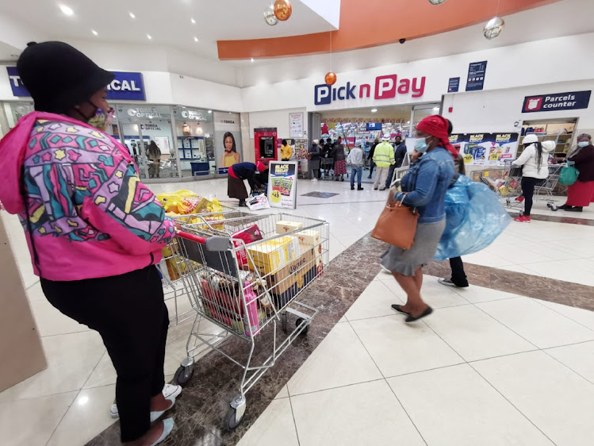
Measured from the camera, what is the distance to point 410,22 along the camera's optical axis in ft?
23.8

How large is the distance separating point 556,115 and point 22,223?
34.5 ft

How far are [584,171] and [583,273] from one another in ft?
13.4

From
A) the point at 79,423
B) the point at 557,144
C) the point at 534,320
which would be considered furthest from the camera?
the point at 557,144

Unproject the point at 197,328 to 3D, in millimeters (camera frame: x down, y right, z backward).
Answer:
(880, -831, -2227)

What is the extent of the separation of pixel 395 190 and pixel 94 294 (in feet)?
6.16

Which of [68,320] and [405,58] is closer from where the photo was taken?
[68,320]

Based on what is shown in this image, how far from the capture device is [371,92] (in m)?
9.54

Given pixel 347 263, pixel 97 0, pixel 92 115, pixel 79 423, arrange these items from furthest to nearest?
pixel 97 0
pixel 347 263
pixel 79 423
pixel 92 115

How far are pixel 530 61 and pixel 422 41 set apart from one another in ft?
9.73

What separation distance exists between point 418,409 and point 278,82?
39.6 feet

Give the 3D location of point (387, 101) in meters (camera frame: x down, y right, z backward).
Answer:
(-4.23, 3.14, -9.33)

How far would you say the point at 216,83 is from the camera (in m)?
11.3

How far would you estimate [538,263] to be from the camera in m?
3.34

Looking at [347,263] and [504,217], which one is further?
[347,263]

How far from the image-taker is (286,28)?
8250 mm

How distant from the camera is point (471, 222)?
8.10 feet

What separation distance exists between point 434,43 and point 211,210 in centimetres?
951

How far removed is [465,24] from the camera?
670 cm

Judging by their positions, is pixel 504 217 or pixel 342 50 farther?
pixel 342 50

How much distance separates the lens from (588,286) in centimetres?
279

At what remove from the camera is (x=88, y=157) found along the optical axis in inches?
33.3

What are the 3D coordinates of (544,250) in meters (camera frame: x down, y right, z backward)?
(0.38, 3.47, -3.77)
